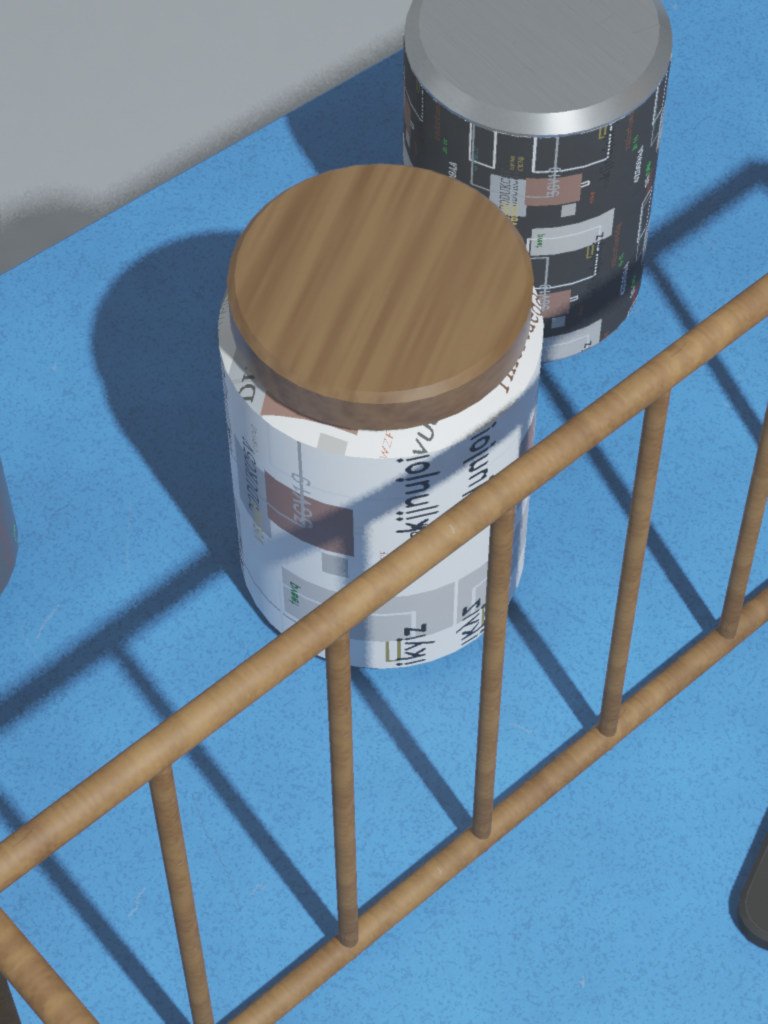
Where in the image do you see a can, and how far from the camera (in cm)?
[548,137], 65.2 cm

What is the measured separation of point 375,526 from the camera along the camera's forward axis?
2.019 feet

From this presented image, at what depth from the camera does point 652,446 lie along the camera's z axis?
546 mm

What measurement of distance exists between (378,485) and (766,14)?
11.95 inches

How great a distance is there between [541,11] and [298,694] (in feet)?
0.657

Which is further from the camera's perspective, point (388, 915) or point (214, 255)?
point (214, 255)

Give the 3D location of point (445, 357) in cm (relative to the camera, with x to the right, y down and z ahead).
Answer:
(1.5, -3.7, 58.2)

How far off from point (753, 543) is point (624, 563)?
0.201ft

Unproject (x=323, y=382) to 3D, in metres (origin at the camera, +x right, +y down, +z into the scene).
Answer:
(-0.014, -0.031, 0.578)

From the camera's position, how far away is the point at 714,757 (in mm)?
667

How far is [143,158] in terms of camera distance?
1.667 m

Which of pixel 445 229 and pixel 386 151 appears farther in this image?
pixel 386 151

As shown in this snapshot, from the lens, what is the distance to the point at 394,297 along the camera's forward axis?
23.31 inches

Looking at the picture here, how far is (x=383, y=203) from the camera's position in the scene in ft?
1.996

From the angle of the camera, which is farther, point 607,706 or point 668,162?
point 668,162

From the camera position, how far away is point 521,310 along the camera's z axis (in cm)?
59.0

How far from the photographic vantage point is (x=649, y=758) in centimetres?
66.7

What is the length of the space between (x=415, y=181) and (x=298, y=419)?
0.230ft
